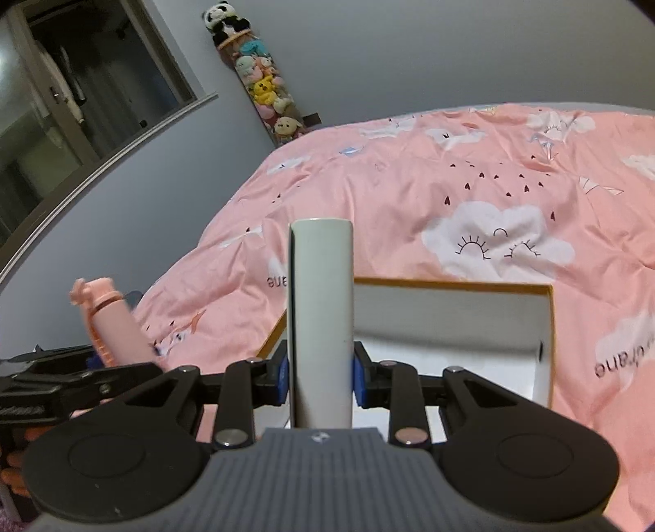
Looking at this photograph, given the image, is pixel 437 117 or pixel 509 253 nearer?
pixel 509 253

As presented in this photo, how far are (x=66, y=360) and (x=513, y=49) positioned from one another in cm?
213.3

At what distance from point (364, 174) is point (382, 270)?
0.715 ft

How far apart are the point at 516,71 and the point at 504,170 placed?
5.010 feet

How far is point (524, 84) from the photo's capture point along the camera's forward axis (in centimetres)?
126.1

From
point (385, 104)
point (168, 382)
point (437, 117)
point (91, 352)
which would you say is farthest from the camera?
point (385, 104)

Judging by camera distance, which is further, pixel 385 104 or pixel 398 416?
pixel 385 104

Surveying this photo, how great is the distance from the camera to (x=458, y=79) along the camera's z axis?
1451 millimetres

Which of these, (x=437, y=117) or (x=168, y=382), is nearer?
(x=168, y=382)

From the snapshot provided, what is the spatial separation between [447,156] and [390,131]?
0.36 meters

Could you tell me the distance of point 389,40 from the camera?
1.43 m

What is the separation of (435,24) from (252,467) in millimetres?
2033

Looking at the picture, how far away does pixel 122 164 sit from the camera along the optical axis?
121.5cm

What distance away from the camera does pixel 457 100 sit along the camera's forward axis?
5.124ft

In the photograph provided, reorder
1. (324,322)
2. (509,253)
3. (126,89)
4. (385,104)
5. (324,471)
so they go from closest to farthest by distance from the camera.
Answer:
1. (324,471)
2. (324,322)
3. (509,253)
4. (385,104)
5. (126,89)

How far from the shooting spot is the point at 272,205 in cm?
81.7

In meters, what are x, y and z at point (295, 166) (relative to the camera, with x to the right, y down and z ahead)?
(-0.081, -0.329, 0.885)

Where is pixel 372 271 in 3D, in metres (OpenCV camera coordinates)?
(0.076, -0.006, 0.468)

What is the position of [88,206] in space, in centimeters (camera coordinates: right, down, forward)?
(-108.0, -31.7, 108.4)

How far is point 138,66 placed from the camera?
2.09 metres

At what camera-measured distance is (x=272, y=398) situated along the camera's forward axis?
93 mm

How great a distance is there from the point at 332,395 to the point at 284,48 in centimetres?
224.3

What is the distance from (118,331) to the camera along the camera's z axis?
16.3 cm
